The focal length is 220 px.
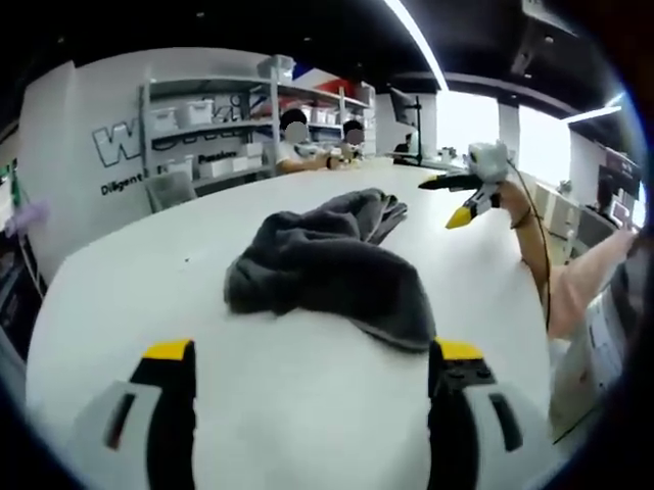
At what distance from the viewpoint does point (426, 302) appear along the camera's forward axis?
19.8 cm

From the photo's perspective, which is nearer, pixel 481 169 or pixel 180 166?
pixel 481 169

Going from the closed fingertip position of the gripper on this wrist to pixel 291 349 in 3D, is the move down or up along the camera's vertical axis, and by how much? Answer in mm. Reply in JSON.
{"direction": "down", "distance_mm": 55}

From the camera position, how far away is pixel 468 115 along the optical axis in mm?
3751

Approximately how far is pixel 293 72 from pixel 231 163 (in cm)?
251.2

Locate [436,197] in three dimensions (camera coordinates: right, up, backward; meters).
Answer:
(0.427, 0.174, -0.694)

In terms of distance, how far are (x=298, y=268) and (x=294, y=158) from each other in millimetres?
1446

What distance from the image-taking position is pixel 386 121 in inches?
195.45

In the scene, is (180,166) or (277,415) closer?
(277,415)

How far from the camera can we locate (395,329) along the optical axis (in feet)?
0.64

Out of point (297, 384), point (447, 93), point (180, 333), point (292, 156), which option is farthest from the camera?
point (447, 93)

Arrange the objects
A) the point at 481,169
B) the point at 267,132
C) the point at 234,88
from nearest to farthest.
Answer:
the point at 481,169 → the point at 234,88 → the point at 267,132

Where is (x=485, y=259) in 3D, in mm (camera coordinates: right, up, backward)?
(311, -28, -315)

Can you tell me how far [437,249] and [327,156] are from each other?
3.842 ft

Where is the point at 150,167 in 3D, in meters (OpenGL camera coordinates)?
(-1.843, 0.834, -1.673)

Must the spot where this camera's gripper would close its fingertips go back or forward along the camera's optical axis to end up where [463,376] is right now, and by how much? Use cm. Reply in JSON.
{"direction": "back", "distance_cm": 6.0}

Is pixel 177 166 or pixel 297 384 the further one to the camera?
pixel 177 166

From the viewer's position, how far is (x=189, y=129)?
145.1cm

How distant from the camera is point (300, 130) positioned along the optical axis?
1534mm

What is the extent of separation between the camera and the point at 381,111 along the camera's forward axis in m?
4.93

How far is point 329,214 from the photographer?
12.99 inches

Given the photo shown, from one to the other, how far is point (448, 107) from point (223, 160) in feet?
18.07

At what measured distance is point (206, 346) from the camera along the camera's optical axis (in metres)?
0.19

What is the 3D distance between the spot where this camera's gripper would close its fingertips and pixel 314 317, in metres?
0.12

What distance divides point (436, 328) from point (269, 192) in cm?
76.0

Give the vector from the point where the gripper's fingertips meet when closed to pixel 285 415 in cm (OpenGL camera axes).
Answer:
(-2.6, -8.9, -0.8)

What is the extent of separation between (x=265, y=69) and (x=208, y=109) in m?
1.29
